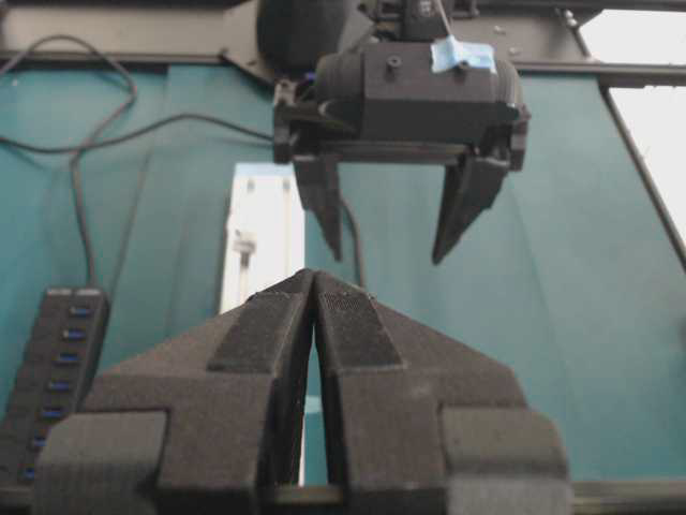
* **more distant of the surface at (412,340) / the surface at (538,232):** The surface at (538,232).
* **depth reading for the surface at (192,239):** 57.3 cm.
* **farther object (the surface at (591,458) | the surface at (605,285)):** The surface at (605,285).
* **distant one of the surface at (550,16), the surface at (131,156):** The surface at (550,16).
